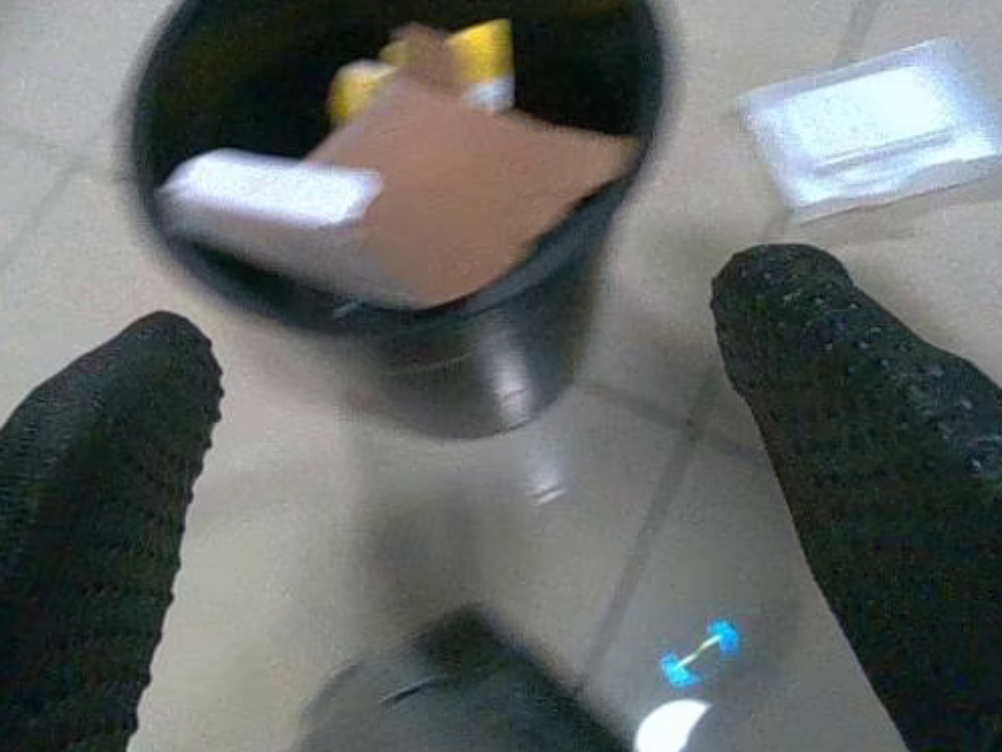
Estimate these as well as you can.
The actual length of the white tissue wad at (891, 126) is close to 17.3 centimeters.
